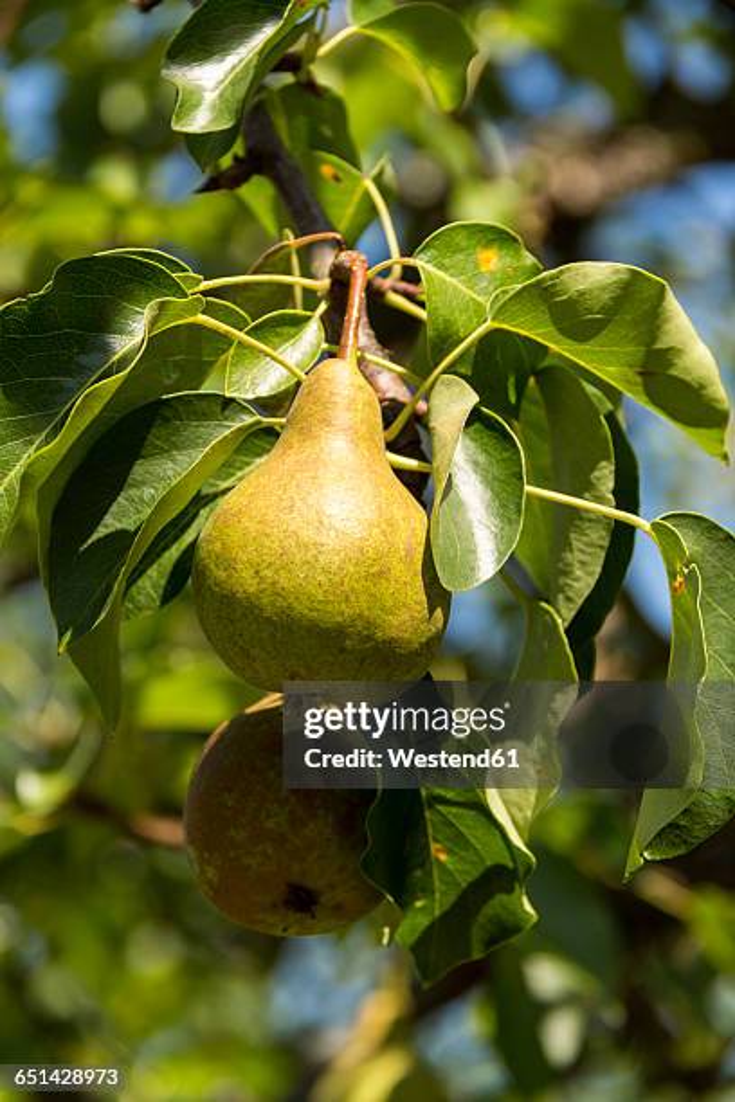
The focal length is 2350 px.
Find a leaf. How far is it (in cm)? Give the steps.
Location: (130, 517)
Edges: (65, 643), (191, 395)
Size in the image = √((191 − 65)² + (643 − 395)²) = 278 px
Actual size ≈ 8.2 cm
Distance from the camera = focal length × actual size / size in the image = 2350 × 8.2 / 278 = 69.3 cm
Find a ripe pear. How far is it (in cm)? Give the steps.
Location: (323, 553)
Edges: (316, 679), (334, 359)
Size in the image = √((334 − 316)² + (679 − 359)²) = 321 px
Actual size ≈ 9.0 cm
Distance from the camera = focal length × actual size / size in the image = 2350 × 9.0 / 321 = 65.9 cm
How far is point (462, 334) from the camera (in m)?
0.725
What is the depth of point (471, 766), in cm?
73.7
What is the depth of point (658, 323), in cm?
69.9
